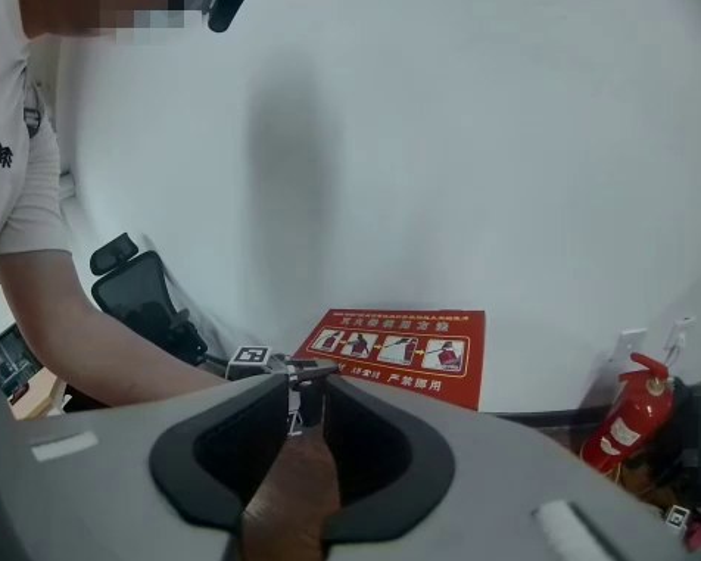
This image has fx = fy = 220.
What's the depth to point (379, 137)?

Its depth is about 15.2 in.

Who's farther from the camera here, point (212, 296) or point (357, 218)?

Point (212, 296), by depth.

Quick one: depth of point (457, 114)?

13.0 in from the camera.

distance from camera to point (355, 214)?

Depth: 18.8 in.

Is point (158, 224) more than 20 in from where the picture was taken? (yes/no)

Yes.

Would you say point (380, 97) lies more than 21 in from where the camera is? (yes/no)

No.

